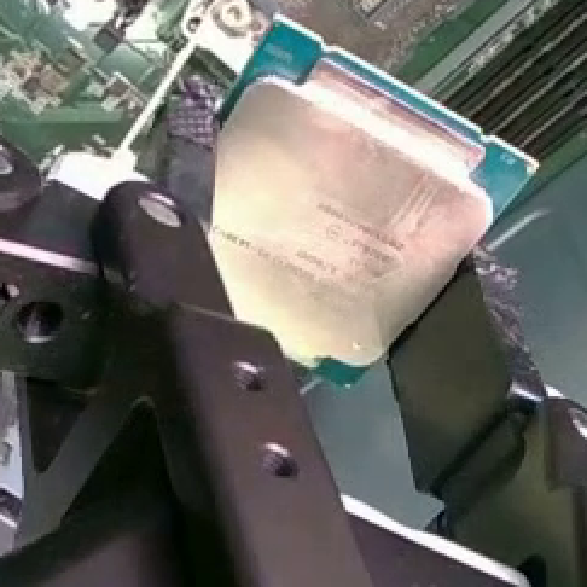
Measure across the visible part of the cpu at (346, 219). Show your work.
Actual span ≈ 4.2 cm
Edges: (215, 143), (447, 278)
Span in pixels = sqrt((447 - 215)^2 + (278 - 143)^2) = 268 px
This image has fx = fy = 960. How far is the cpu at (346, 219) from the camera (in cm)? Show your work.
Depth = focal length * actual span / span in pixels = 960 * 4.2 / 268 = 15.0 cm
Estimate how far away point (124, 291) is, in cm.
9.8
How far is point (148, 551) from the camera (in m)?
0.073
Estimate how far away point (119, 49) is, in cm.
29.5
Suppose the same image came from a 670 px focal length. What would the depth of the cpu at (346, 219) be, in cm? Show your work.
Depth = focal length * actual span / span in pixels = 670 * 4.2 / 268 = 10.5 cm
